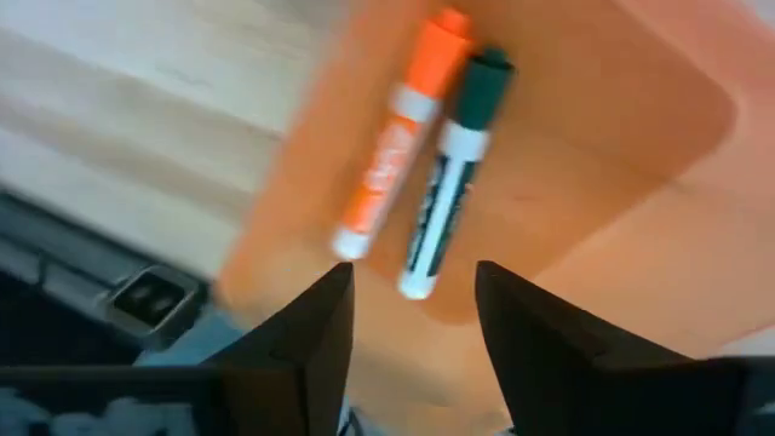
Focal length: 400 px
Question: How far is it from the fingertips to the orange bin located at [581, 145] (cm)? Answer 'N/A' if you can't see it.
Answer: ~9.0 centimeters

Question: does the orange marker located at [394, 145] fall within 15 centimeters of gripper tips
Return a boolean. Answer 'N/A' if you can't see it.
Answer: true

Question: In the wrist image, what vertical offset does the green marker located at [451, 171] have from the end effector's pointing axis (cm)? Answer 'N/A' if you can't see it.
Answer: up by 1.8 centimeters

